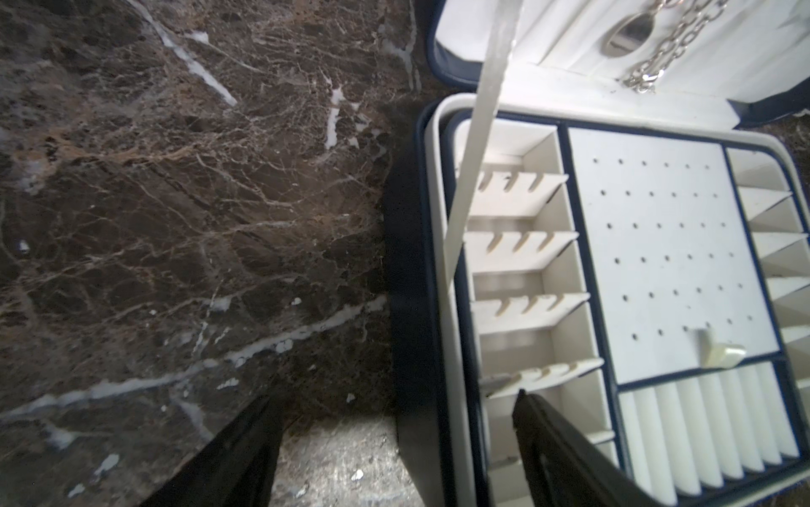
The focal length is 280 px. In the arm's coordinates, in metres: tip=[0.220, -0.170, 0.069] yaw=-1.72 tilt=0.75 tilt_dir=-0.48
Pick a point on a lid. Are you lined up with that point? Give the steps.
Lid: at (563, 34)
Going straight down, the gripper lands at: (366, 375)
Offset right in the image: about 0.066 m
Offset up in the image: about 0.135 m
Image right, in the arm's axes = (cos(yaw), sin(yaw)) = (cos(-1.72), sin(-1.72)) = (-0.149, -0.989)
Image up, in the arm's axes = (-sin(yaw), cos(yaw)) = (0.989, -0.149)
Move = offset right * image right + offset up * image up = 0.066 * (-0.149, -0.989) + 0.135 * (0.989, -0.149) = (0.124, -0.085) m
Goal = tip + move = (0.220, -0.170) + (0.124, -0.085) = (0.344, -0.255) m
Distance to move = sqrt(0.124^2 + (-0.085)^2) = 0.150 m
Lined up (within 0.02 m)? 0.150 >= 0.02, so no
